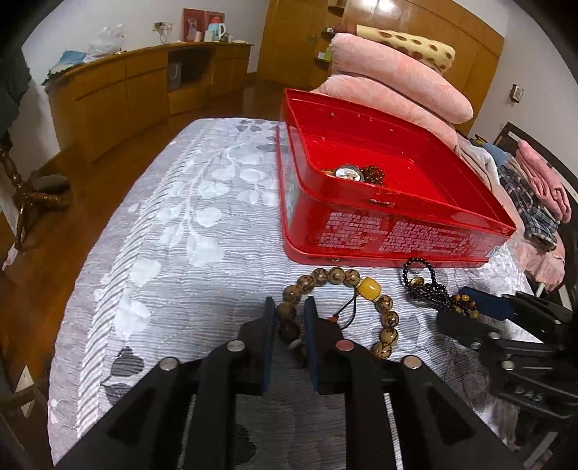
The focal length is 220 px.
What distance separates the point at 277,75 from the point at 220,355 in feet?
13.217

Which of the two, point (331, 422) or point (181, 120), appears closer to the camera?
point (331, 422)

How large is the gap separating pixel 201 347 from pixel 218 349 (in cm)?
3.5

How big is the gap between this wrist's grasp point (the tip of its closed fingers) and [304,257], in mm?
32

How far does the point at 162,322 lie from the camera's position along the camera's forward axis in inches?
4.10

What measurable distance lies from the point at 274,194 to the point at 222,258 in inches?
3.15

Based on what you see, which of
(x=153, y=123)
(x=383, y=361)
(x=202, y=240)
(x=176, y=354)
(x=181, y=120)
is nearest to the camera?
(x=383, y=361)

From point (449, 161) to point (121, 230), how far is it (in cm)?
40.0

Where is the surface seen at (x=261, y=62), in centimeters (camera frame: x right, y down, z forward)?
(-47.4, -310.5, 277.6)

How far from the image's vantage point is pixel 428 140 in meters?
0.285

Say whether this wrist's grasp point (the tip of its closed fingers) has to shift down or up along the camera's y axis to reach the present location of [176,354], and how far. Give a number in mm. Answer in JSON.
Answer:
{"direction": "down", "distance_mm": 22}

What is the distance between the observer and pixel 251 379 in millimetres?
65

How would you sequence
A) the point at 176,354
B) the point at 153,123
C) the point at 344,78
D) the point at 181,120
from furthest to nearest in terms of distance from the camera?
the point at 181,120
the point at 153,123
the point at 344,78
the point at 176,354

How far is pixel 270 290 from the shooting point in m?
0.133

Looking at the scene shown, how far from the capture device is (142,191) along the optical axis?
0.165 meters

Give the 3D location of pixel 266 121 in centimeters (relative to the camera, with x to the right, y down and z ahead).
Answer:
(-3.5, -19.5, 30.6)

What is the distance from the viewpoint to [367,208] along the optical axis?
113mm

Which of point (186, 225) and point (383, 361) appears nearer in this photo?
point (383, 361)

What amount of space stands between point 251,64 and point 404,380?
404.4 centimetres

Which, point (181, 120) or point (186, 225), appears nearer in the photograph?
point (186, 225)

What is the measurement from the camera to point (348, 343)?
3.11 inches

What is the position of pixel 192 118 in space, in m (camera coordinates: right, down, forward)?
(-0.749, -0.994, 1.402)

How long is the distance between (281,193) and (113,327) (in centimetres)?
15.6

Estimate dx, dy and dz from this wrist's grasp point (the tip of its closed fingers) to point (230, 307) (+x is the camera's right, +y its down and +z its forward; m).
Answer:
(-0.033, 0.000, -0.010)

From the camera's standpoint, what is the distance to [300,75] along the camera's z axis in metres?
2.769

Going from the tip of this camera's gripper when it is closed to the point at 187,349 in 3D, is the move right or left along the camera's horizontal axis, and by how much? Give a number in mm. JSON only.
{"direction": "left", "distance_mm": 53}

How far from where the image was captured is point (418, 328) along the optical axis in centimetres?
13.2
